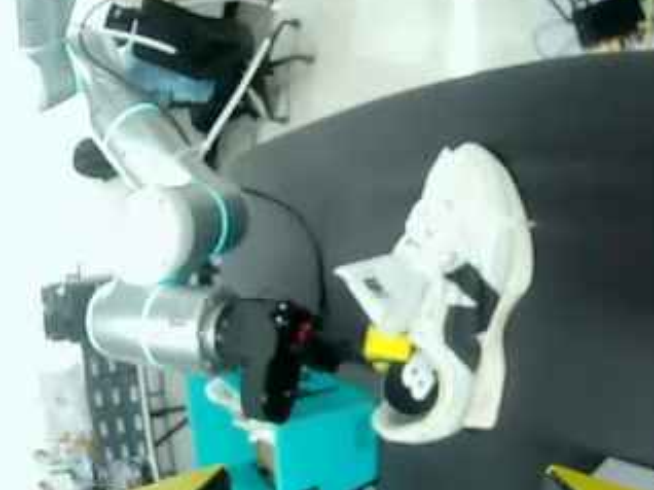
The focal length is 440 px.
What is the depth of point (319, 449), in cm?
51.8
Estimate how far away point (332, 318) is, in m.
0.644
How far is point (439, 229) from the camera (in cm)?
38.7
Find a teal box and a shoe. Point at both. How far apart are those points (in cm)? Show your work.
Teal box: pixel (303, 482), depth ≈ 50.4 cm
Shoe: pixel (467, 246), depth ≈ 38.2 cm
Gap across the image ≈ 32.5 cm
Depth gap = 50.4 − 38.2 = 12.2 cm
Straight-line distance = √(gap across the image² + depth gap²) = √(32.5² + 12.2²) = 34.7 cm
